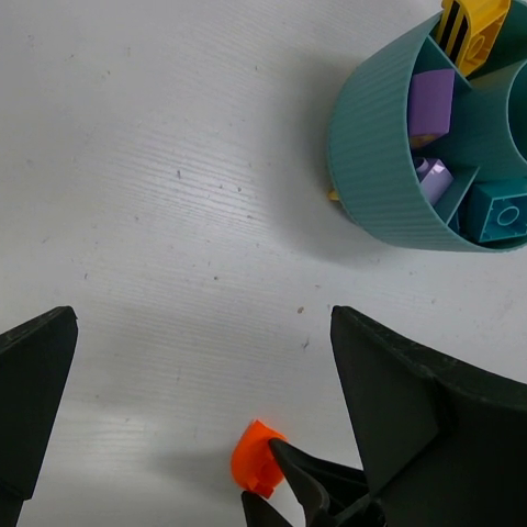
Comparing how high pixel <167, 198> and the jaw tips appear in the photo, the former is higher.
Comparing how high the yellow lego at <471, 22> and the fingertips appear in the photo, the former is higher.
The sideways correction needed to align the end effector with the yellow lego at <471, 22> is 137 mm to the right.
